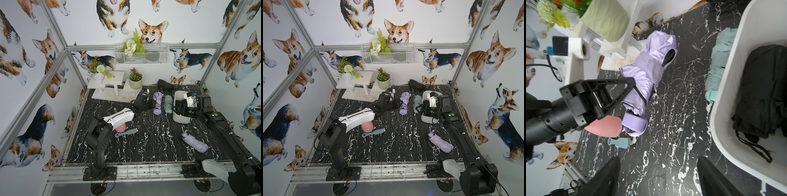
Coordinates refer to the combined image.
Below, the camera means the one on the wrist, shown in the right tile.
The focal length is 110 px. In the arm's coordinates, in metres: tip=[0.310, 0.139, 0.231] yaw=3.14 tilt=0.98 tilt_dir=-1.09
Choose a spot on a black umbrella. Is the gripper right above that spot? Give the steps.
Black umbrella: at (764, 88)
Where the gripper would land: (711, 151)
Gap right in the picture ≈ 0.112 m
Gap up in the picture ≈ 0.099 m
Picture right, in the arm's axes = (cos(yaw), sin(yaw)) = (cos(3.14), sin(3.14)) = (-1.000, 0.002)
Picture up, in the arm's axes = (-sin(yaw), cos(yaw)) = (-0.002, -1.000)
Move = gap right × picture right + gap up × picture up = 0.112 × (-1.000, 0.002) + 0.099 × (-0.002, -1.000) = (-0.112, -0.099) m
Goal = tip + move = (0.310, 0.139) + (-0.112, -0.099) = (0.198, 0.040) m
Length of the move = √((-0.112)² + (-0.099)²) = 0.149 m
Lined up (within 0.02 m)? 0.149 ≥ 0.02, so no
